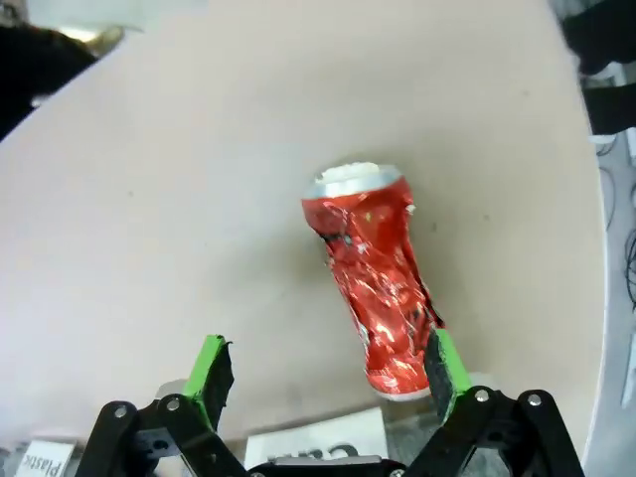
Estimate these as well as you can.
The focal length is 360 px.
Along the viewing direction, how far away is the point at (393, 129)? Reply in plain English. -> About 19.7 centimeters.
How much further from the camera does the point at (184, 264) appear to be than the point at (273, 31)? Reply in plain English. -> The point at (184, 264) sits 4.1 centimeters further back.
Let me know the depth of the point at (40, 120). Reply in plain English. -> The camera is 20.7 centimeters from the point at (40, 120).
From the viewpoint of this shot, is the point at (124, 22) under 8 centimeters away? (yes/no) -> No.
